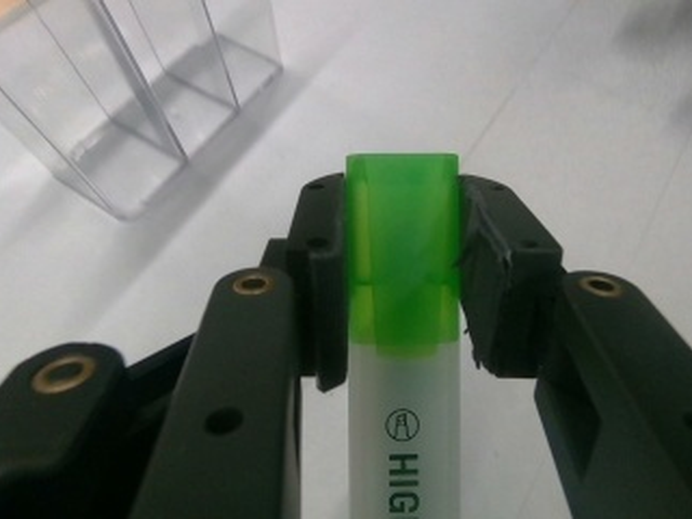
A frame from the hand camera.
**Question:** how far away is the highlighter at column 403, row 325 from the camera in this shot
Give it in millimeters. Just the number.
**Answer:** 88

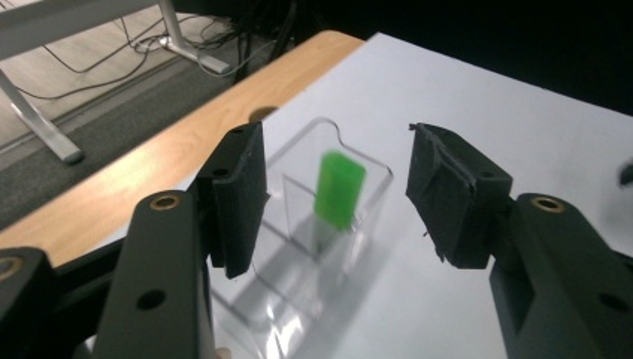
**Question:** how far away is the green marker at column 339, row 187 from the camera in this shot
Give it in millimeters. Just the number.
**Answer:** 168

